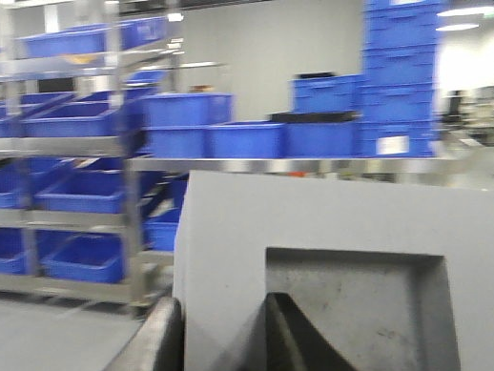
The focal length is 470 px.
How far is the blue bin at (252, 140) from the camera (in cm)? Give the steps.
Real size ≈ 37.3 cm
Endpoints: (208, 140), (283, 140)
Apparent size = 283 - 208 = 75 px
Depth = focal length · real size / apparent size = 470 · 37.3 / 75 = 233.7 cm
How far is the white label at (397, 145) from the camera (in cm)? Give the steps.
Real size ≈ 12.9 cm
Endpoints: (377, 145), (408, 145)
Apparent size = 408 - 377 = 31 px
Depth = focal length · real size / apparent size = 470 · 12.9 / 31 = 195.6 cm
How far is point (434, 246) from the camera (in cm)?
17.8
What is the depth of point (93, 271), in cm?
263.5
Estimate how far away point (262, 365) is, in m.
0.12
